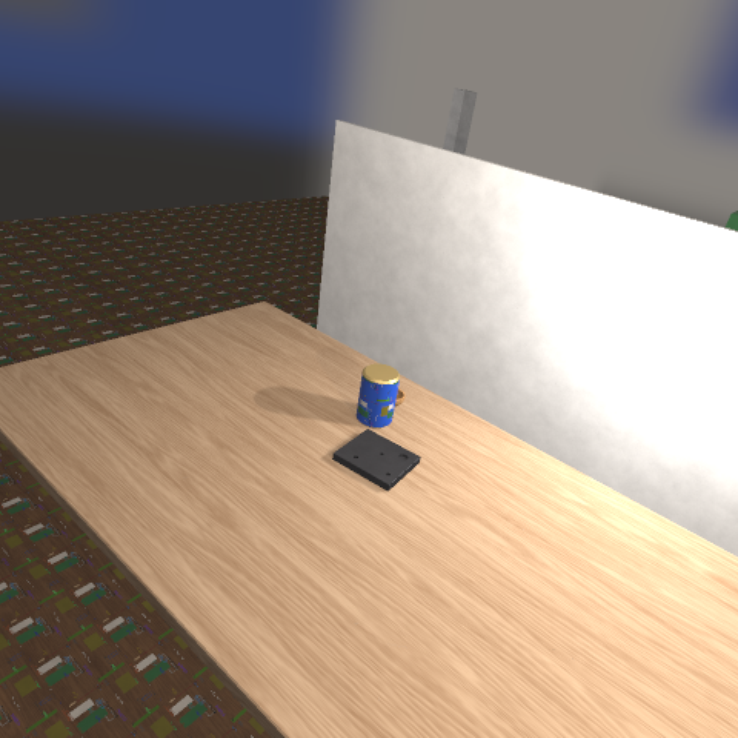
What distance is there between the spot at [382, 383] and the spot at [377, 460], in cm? 14.6
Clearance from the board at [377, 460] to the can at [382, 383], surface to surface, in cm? 2.2
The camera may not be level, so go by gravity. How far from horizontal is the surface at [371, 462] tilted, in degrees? 0
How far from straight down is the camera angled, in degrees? 61
